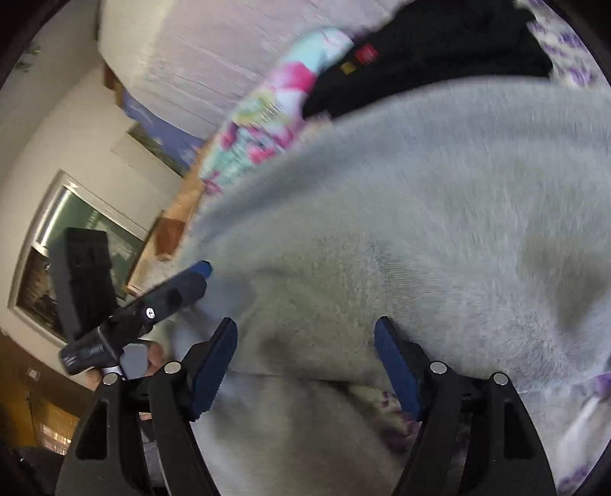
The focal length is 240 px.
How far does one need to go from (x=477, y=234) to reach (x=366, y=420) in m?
0.110

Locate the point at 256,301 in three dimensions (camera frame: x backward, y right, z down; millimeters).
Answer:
(-190, -42, 35)

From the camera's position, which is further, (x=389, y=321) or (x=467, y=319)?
(x=389, y=321)

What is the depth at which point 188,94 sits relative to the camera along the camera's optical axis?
0.705 m

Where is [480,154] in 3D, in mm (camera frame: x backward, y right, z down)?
(-112, 115, -70)

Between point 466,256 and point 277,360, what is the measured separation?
12.9 centimetres

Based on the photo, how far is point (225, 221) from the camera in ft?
0.880

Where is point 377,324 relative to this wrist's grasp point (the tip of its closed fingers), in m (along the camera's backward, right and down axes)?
(0.019, 0.034, -0.004)

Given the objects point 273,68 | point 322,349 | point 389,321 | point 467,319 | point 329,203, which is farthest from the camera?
point 273,68

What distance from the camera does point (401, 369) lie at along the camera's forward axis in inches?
3.12

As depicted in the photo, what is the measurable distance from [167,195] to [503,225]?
6.194 feet

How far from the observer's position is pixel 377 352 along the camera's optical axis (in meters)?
0.111

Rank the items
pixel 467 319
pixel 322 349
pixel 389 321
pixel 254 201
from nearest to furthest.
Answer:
pixel 467 319 < pixel 389 321 < pixel 322 349 < pixel 254 201

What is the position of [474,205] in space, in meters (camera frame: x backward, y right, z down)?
(-0.106, 0.095, -0.031)

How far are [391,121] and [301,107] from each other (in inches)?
5.15

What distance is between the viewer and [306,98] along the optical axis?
0.705 feet

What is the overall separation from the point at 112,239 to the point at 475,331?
1.973 meters

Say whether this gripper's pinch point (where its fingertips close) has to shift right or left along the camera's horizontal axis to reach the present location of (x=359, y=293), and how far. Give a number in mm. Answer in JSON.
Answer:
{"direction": "right", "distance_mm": 30}

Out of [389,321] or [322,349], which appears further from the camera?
[322,349]

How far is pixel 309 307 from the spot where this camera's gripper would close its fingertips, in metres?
0.026

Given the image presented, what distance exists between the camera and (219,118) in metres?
0.851

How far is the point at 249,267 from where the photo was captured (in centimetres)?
22.0

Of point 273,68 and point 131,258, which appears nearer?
point 273,68

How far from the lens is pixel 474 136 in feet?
0.358

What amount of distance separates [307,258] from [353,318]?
66 mm

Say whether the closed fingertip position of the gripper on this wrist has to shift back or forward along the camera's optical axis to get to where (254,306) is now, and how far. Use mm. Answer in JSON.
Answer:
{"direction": "forward", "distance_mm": 58}

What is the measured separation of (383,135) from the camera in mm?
140
